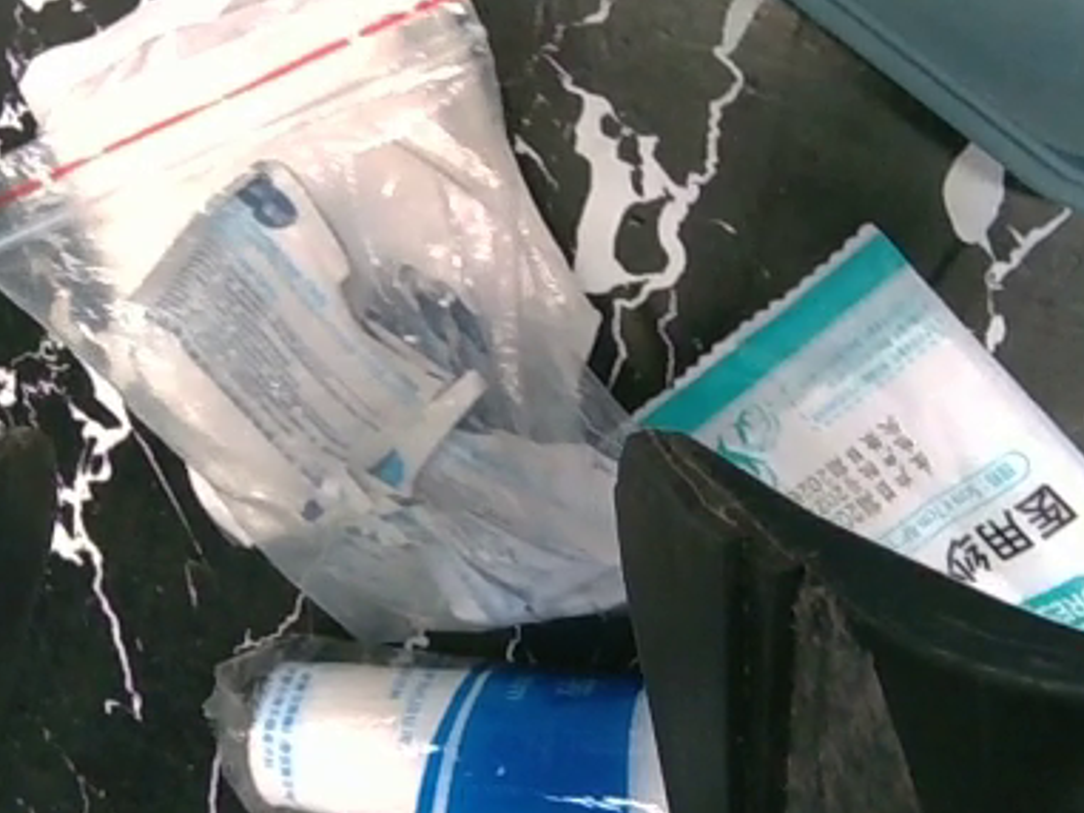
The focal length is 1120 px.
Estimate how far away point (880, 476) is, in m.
0.18
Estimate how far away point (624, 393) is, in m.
0.20
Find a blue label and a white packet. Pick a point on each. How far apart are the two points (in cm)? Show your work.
Blue label: pixel (536, 749), depth ~ 19.2 cm
White packet: pixel (857, 396), depth ~ 18.3 cm
Offset in the image plane ~ 8.0 cm
Depth offset = 19.2 - 18.3 = 0.9 cm
Total distance = sqrt(offset in the image plane**2 + depth offset**2) = sqrt(8.0**2 + 0.9**2) = 8.1 cm
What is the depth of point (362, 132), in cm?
16.2
